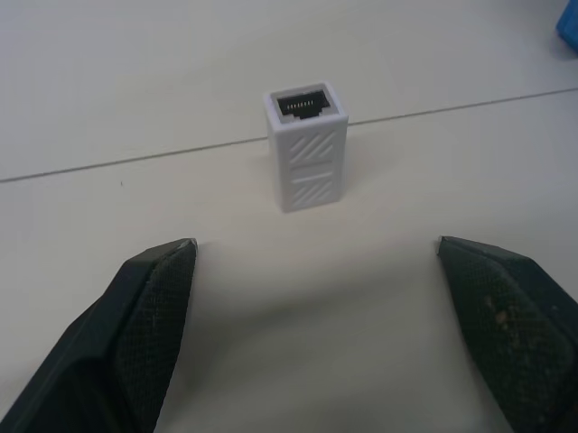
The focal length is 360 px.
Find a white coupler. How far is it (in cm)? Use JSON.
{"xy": [306, 147], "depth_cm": 10.0}
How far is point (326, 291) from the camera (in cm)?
10.1
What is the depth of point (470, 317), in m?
0.082
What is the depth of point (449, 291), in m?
0.100
